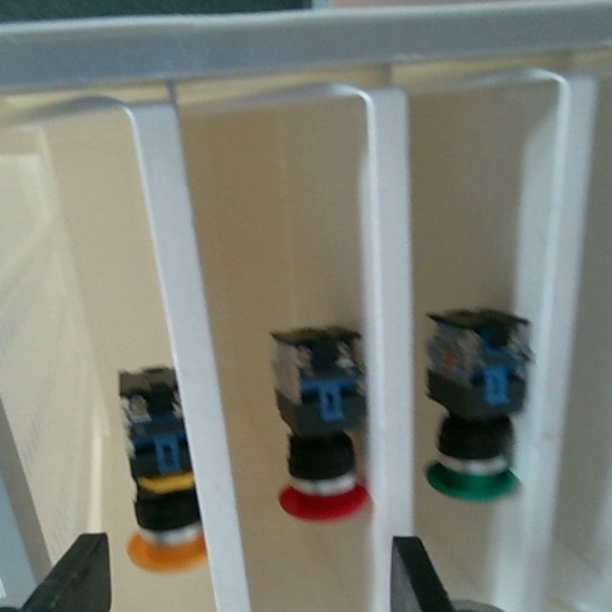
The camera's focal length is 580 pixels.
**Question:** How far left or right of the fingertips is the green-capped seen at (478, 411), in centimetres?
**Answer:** 8.9 cm right

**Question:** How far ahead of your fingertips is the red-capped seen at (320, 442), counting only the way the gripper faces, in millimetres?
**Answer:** ~75 mm

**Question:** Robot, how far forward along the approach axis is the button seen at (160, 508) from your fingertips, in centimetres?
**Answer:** ~5.6 cm

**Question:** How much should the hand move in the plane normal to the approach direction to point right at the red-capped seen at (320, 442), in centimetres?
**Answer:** 2.5 cm right and 2.1 cm up

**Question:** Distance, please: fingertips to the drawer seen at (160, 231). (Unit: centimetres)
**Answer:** ~9.9 cm

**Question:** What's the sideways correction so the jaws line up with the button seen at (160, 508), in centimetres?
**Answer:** 3.7 cm left

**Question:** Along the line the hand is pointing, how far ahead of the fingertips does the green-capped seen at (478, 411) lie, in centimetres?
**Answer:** ~7.3 cm

